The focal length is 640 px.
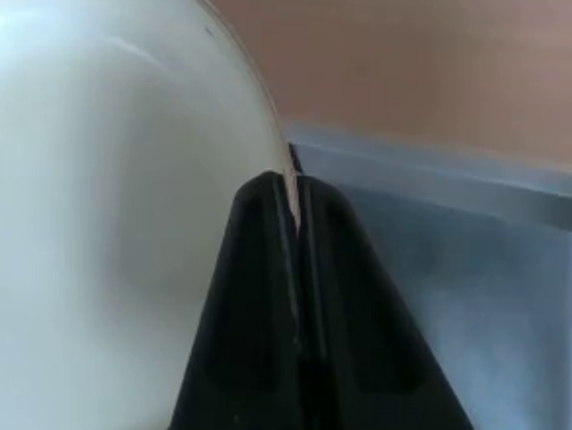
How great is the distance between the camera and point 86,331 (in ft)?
0.590

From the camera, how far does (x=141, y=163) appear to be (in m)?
0.179

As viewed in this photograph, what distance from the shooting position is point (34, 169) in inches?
7.35

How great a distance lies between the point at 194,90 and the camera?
6.80 inches

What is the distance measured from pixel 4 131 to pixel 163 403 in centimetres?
9.3

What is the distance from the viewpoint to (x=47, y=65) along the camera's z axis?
0.185 metres

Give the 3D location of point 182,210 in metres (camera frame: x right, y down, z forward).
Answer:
(-0.028, -0.001, 0.174)

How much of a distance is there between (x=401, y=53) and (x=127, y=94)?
105 millimetres

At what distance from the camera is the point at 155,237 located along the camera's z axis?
177mm

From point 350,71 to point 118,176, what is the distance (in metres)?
0.102

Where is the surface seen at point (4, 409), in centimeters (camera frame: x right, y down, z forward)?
(-8.1, 5.6, 17.9)

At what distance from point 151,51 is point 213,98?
0.97 inches

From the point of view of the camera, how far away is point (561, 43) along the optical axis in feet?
0.723

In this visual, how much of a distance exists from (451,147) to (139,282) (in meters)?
0.119

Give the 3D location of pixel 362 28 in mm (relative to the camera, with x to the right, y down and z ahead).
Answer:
(28, -69, 240)

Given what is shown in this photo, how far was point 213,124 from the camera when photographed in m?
0.170

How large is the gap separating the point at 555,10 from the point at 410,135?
62mm

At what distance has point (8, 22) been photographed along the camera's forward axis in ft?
0.607
